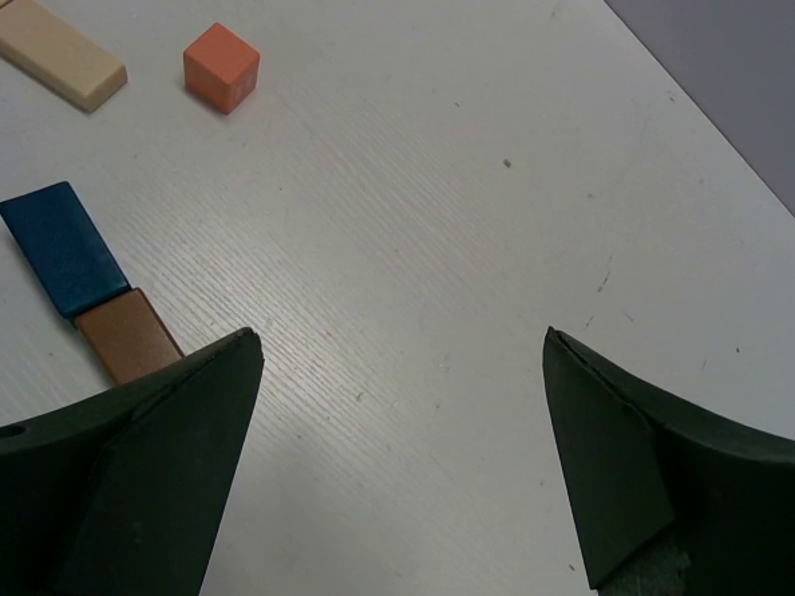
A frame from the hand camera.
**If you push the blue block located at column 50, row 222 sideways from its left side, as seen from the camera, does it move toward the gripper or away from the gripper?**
Toward the gripper.

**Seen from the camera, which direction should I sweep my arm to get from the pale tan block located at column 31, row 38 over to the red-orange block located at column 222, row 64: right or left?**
Right.

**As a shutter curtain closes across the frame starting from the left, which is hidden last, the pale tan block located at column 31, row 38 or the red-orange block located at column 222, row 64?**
The red-orange block.

